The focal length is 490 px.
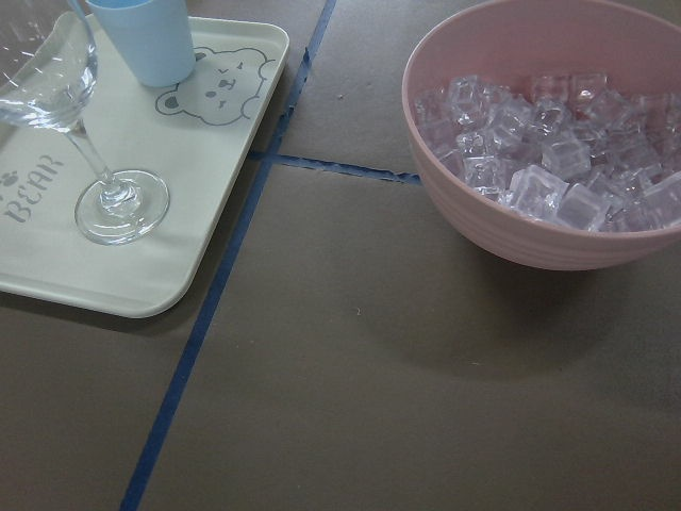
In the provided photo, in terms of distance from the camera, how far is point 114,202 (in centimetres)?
37.0

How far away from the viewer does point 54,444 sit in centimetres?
28.8

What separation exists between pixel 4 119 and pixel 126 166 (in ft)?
0.440

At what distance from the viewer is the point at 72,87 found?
10.66 inches

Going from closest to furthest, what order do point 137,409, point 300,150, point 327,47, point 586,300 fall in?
point 137,409 → point 586,300 → point 300,150 → point 327,47

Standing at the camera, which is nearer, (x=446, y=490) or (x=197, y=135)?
(x=446, y=490)

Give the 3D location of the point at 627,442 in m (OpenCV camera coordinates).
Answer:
(0.160, 0.103, 0.276)

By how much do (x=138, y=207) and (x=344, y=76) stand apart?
8.40 inches

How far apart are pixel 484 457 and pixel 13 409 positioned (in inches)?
11.06

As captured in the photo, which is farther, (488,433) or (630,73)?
(630,73)

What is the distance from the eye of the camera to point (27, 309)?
1.101ft

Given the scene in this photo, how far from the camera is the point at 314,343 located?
12.38 inches

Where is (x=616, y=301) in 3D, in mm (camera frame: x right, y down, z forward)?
(179, 28, 321)

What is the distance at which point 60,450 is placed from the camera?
28.6 centimetres

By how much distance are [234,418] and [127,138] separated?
0.845 ft

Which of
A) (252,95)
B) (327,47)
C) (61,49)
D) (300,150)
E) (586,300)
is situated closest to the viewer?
(61,49)

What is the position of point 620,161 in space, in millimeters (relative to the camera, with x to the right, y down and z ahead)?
(171, -60, 303)

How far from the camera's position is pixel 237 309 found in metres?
0.329

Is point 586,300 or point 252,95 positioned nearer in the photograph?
point 586,300

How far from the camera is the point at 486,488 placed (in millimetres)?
267

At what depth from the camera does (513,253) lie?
273mm

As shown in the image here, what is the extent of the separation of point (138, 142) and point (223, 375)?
22.1cm

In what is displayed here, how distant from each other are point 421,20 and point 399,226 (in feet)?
0.813
